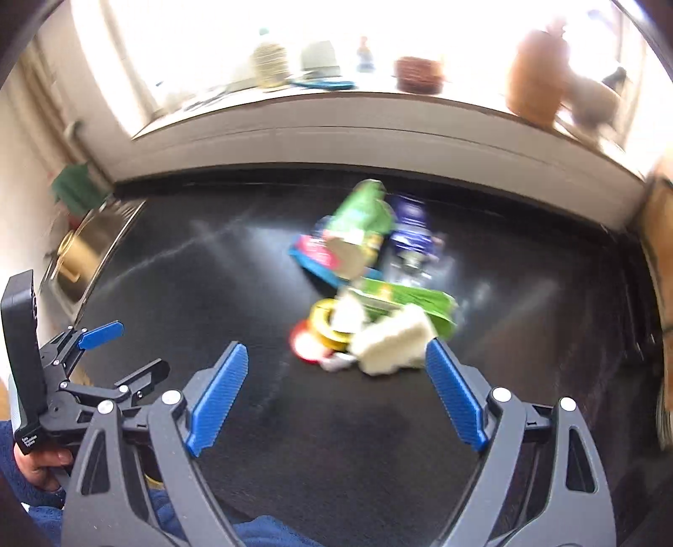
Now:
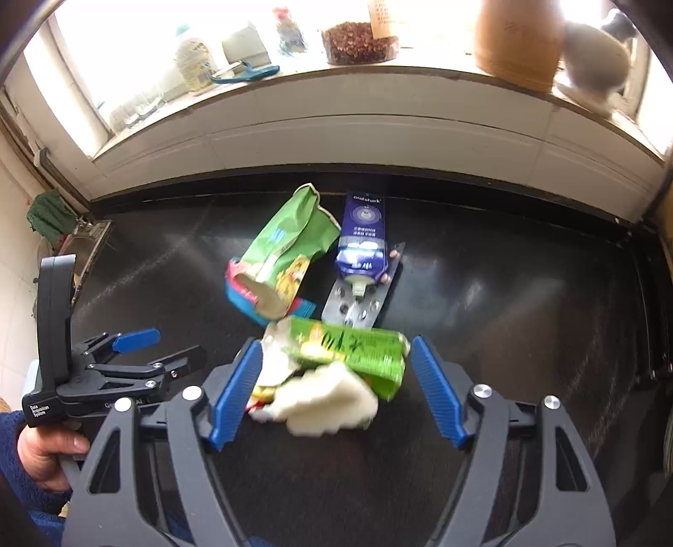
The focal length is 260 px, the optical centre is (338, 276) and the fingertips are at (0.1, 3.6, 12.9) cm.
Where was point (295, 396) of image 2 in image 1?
[382, 333]
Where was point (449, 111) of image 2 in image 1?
[482, 137]
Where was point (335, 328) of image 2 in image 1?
[400, 287]
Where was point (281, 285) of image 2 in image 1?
[364, 250]
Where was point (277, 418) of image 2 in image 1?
[356, 357]
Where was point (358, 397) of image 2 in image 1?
[427, 334]
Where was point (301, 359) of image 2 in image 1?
[372, 309]
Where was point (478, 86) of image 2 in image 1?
[504, 121]
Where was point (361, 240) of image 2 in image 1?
[412, 227]
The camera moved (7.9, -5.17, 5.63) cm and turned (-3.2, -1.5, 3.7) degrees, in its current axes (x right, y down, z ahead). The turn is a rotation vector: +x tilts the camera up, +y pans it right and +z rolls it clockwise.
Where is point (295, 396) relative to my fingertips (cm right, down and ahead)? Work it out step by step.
Same point in image 1: (382, 333)
Lens distortion: small
Corrected for the turn = (382, 333) rotated by (3.2, 1.5, -3.7) degrees = (392, 315)
Parallax in x = 392 - 295 = 97 px
Pixels from centre = 392 - 338 = 54 px
Depth = (focal length * move right - pixels from centre * move ahead) / parallax = (260 * 7.9 - 54 * 5.63) / 97 = (2054 - 304.02) / 97 = 1749.98 / 97 = 18.0 cm
Right of the camera ≈ -3.3 cm
Down from the camera ≈ 9.2 cm
From the fingertips = (right, down, depth) - fingertips = (-3.3, 9.2, 18.0) - (0.1, 3.6, 12.9) = (-3.4, 5.6, 5.1) cm
Would closing now pinch that exact spot? no
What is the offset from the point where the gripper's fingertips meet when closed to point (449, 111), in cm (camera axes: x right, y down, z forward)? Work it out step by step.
Same point in image 1: (482, 137)
Lens distortion: too large to triangulate
Depth ≈ 21.1 cm
Right of the camera ≈ 11.6 cm
Down from the camera ≈ -17.2 cm
From the fingertips = (right, down, depth) - fingertips = (11.6, -17.2, 21.1) - (0.1, 3.6, 12.9) = (11.5, -20.8, 8.2) cm
Would closing now pinch that exact spot? no
